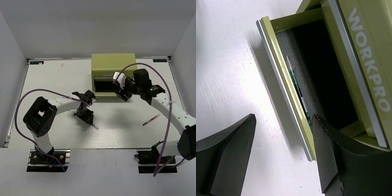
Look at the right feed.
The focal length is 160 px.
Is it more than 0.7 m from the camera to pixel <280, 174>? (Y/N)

N.

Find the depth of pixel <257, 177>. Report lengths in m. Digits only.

0.304

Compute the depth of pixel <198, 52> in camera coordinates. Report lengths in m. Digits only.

0.284

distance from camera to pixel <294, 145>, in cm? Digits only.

32.7

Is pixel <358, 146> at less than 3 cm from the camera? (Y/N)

N.

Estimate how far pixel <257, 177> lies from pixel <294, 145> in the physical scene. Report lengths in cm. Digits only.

9.4

